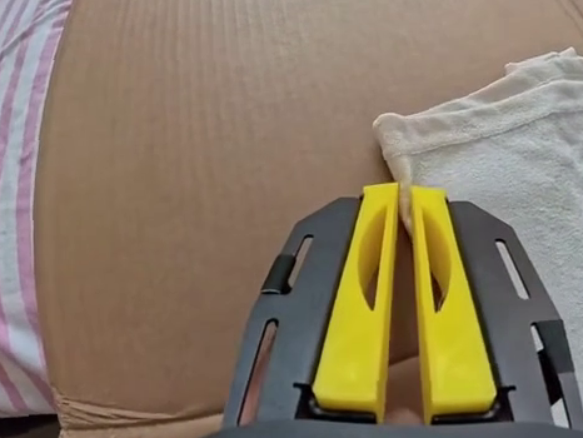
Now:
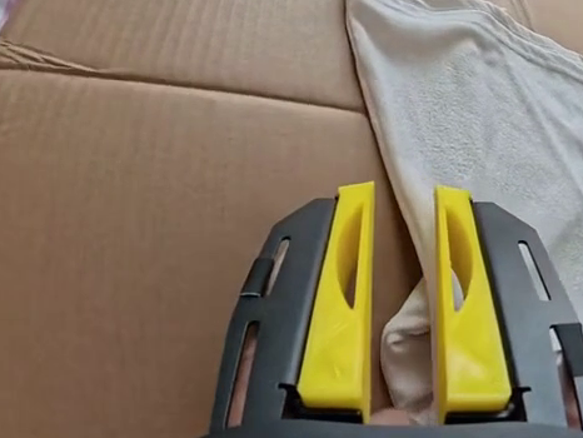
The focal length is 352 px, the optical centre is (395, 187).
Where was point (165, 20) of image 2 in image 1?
[202, 323]
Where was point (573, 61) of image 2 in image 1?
out of view
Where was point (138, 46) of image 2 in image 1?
[195, 373]
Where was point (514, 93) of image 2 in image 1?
out of view
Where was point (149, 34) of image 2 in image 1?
[196, 351]
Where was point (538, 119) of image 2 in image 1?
out of view
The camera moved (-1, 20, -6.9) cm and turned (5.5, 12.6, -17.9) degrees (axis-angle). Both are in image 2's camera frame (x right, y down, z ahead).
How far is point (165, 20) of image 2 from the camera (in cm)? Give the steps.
Match in image 1: (202, 323)
Lens distortion: too large to triangulate
Depth by eye ~ 23.8 cm
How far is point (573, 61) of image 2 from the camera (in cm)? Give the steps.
Match in image 1: out of view, so can't triangulate
Depth by eye ~ 54.1 cm
